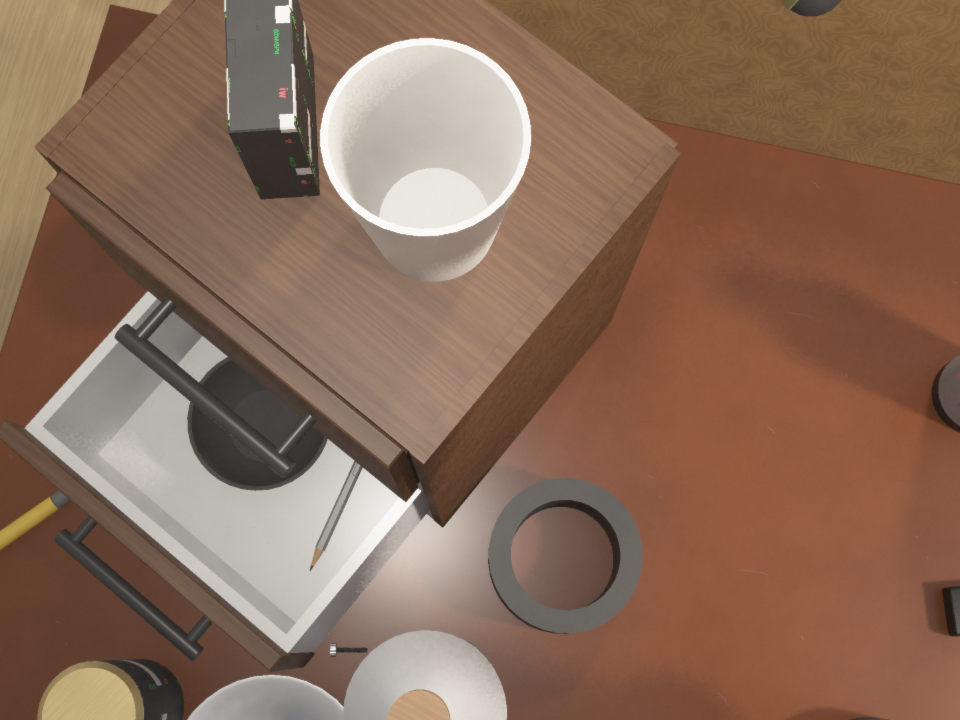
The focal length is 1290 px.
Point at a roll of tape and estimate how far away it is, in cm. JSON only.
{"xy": [607, 520], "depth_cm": 89.7}
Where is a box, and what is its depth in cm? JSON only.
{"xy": [272, 96], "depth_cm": 55.5}
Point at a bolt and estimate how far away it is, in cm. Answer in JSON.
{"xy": [347, 650], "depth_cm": 91.7}
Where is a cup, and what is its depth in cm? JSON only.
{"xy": [427, 152], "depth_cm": 62.0}
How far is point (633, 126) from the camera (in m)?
0.645
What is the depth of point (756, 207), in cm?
99.6
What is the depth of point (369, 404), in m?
0.614
